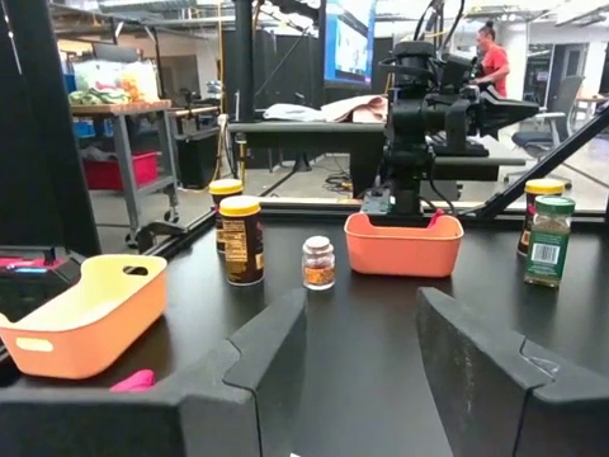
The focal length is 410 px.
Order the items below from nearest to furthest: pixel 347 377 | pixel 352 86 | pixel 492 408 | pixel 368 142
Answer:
pixel 492 408, pixel 347 377, pixel 368 142, pixel 352 86

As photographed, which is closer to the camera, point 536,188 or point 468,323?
point 468,323

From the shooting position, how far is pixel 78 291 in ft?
1.534

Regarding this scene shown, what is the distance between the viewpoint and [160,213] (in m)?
3.597

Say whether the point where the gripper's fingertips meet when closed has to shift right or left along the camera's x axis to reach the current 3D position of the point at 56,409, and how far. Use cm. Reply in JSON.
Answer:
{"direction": "left", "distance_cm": 3.7}

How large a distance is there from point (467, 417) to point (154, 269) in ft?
1.449

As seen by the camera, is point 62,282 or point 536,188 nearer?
point 536,188

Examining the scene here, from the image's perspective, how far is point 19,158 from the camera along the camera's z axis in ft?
9.069

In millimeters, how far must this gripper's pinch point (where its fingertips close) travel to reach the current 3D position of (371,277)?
440

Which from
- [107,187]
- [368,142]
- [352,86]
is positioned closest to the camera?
[368,142]

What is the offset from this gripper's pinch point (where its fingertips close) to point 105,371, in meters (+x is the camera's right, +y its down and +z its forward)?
(-0.199, 0.112, 0.278)

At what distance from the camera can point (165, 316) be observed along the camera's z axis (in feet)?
1.555

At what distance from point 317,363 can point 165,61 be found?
5.305 m

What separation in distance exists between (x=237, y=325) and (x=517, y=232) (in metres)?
0.493

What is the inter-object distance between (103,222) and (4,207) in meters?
0.702

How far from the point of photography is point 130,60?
11.247 ft

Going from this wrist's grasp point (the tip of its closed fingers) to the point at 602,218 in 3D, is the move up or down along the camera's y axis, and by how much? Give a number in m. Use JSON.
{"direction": "up", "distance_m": 0.037}

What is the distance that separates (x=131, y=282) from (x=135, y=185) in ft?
9.259

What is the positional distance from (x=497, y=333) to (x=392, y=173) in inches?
25.49

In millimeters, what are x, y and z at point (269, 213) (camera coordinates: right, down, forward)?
(-67, -28, 811)

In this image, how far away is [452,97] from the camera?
0.576 m

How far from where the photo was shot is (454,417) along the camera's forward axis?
0.265ft

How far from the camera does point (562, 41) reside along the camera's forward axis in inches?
143.40

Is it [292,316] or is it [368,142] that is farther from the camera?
[368,142]

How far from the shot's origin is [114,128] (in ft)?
9.483

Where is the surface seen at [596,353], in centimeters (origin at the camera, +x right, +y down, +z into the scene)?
(27.4, 11.7, 36.6)

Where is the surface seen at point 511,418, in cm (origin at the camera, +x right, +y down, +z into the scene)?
(3.2, 2.9, 6.1)
